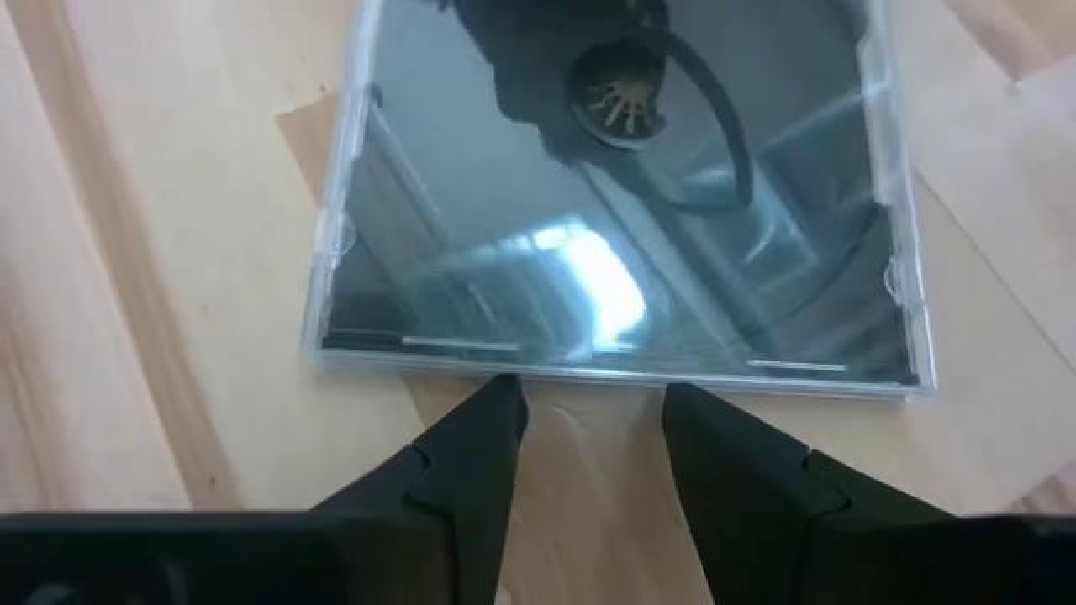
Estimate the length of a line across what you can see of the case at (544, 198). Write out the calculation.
True size: about 12.4 cm
Endpoints: (325, 198), (912, 198)
Size in pixels = 912 - 325 = 587 px
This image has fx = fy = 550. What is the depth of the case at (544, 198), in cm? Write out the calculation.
Depth = focal length * true size / size in pixels = 550 * 12.4 / 587 = 11.6 cm
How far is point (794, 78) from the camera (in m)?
0.124
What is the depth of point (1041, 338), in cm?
11.5
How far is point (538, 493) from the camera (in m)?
0.098
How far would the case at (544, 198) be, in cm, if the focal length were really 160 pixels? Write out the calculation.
Depth = focal length * true size / size in pixels = 160 * 12.4 / 587 = 3.4 cm
